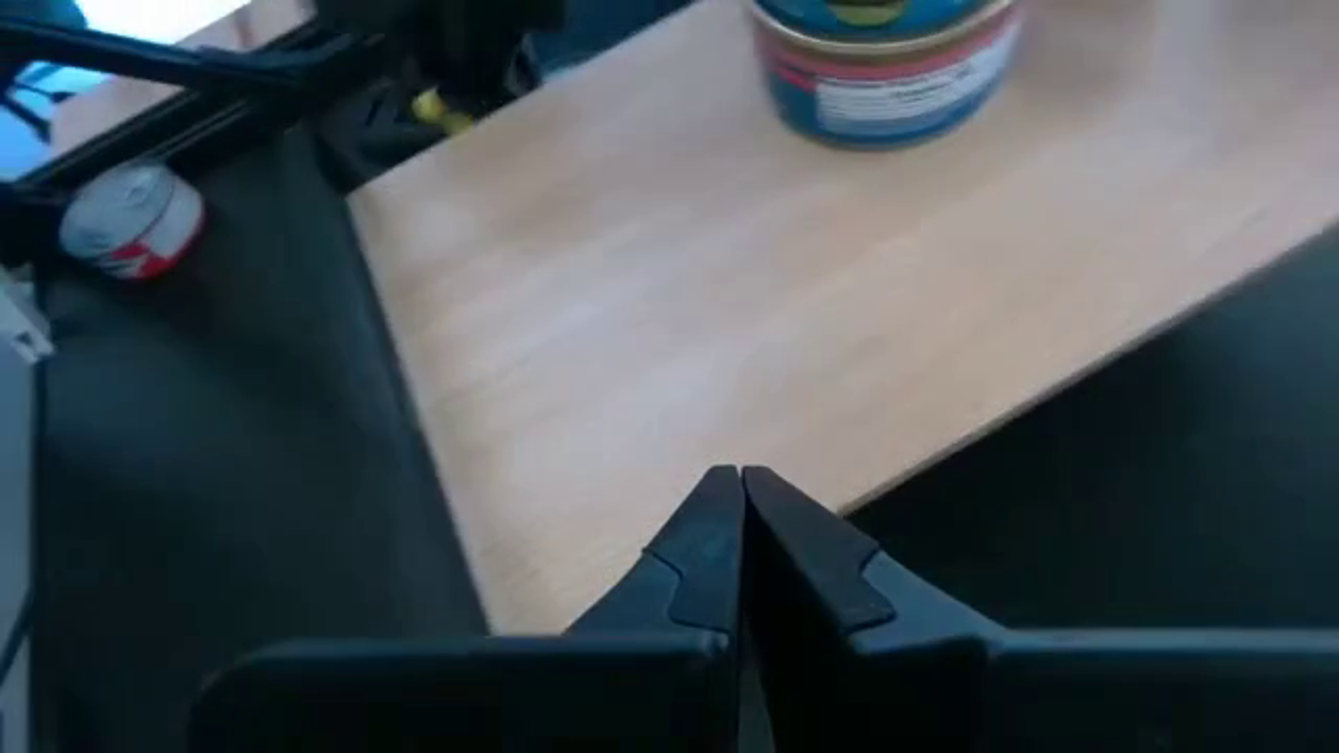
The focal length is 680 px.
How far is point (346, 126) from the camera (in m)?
0.51
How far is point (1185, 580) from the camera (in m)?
0.27
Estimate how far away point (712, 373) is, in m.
0.19
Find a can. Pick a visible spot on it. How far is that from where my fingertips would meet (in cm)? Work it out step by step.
Where the fingertips would meet: pixel (747, 492), depth ~ 10.9 cm
Can: pixel (132, 220), depth ~ 46.7 cm
Ahead = object depth - fingertip depth = 46.7 - 10.9 = 35.8 cm
Right of the fingertips ~ -39.3 cm
Down from the fingertips ~ -12.7 cm
Straight-line distance = sqrt(ahead**2 + right**2 + down**2) = sqrt(35.8**2 + (-39.3)**2 + (-12.7)**2) = 54.7 cm
